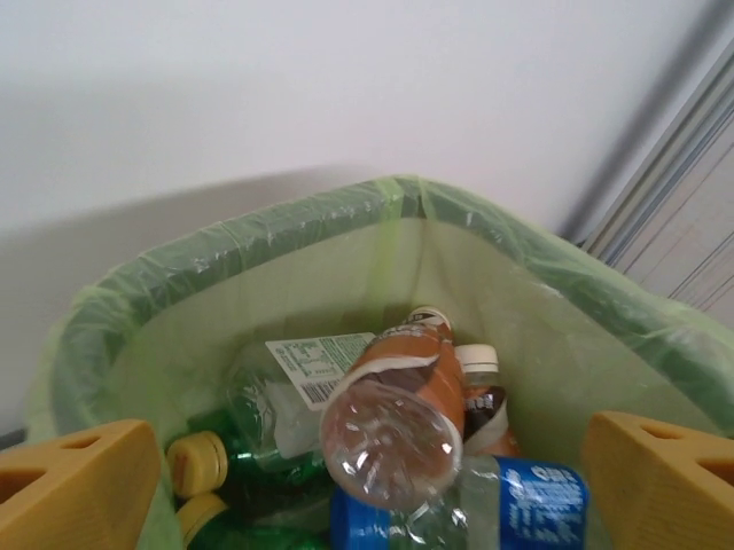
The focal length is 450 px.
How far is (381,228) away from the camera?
0.270 m

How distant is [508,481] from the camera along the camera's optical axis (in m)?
0.204

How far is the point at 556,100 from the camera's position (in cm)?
53.3

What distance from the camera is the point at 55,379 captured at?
0.458 feet

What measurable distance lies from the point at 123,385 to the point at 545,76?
0.507m

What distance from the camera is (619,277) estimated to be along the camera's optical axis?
0.241 meters

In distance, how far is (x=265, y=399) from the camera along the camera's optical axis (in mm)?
238

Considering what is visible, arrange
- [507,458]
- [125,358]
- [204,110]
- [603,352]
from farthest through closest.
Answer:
1. [204,110]
2. [603,352]
3. [507,458]
4. [125,358]

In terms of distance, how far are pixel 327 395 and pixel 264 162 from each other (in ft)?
0.701

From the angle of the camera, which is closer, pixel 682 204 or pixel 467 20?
pixel 467 20

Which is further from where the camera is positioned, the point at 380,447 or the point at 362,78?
the point at 362,78

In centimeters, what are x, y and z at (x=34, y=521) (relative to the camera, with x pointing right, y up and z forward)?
(-4.6, -3.5, 6.3)

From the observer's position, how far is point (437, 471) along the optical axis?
0.569ft

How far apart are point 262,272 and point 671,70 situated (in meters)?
0.683

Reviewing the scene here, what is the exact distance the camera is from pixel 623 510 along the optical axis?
3.14 inches

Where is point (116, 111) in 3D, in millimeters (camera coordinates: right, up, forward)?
(-157, 103, 283)

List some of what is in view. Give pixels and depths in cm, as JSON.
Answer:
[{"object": "orange-brown-labelled bottle", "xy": [401, 390], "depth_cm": 17.2}]

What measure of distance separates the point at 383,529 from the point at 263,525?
2.43 inches
